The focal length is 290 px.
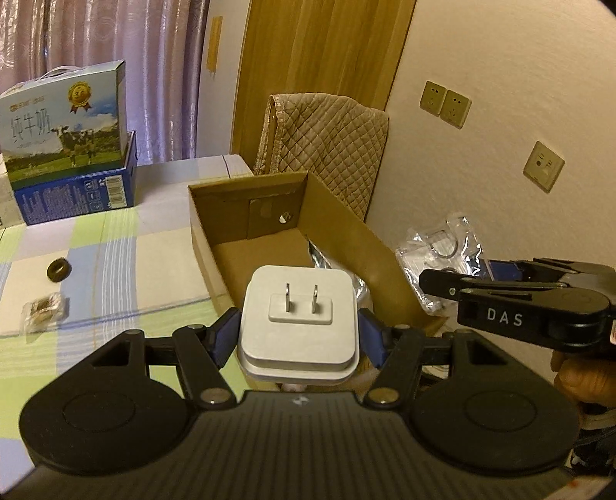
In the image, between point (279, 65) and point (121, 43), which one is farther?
point (121, 43)

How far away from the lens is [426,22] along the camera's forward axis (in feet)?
2.003

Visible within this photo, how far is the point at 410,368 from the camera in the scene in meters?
0.071

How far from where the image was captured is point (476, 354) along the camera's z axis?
78 millimetres

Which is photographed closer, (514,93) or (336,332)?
(336,332)

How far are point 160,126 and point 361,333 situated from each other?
1.557 meters

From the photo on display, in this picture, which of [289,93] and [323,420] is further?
[289,93]

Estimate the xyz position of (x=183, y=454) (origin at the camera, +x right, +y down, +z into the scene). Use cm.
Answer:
(-2.2, 3.9, 4.0)

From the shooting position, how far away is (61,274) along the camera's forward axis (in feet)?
1.170

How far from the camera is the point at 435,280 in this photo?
178mm

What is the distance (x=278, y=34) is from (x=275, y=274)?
694mm

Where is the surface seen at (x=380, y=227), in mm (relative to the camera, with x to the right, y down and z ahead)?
(291, -59, 1008)

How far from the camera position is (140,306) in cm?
37.3

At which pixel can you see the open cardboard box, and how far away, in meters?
(339,215), 0.443 meters

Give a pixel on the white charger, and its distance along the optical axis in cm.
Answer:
(298,327), 12.5 cm

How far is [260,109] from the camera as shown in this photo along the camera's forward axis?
71.0 centimetres

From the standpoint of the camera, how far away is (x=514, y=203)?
0.543m

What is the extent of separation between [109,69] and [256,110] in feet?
1.395

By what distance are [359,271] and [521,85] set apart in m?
0.588
